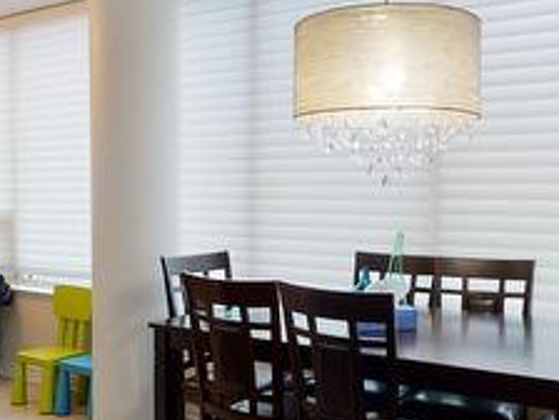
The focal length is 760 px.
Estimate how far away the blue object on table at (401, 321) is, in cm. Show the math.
Endpoints: (357, 327), (418, 314)
Physical span: about 22.4 cm
Span in the image = sqrt((418 - 357)^2 + (327 - 314)^2) = 62 px
Depth = focal length * physical span / span in the image = 760 * 22.4 / 62 = 274.6 cm
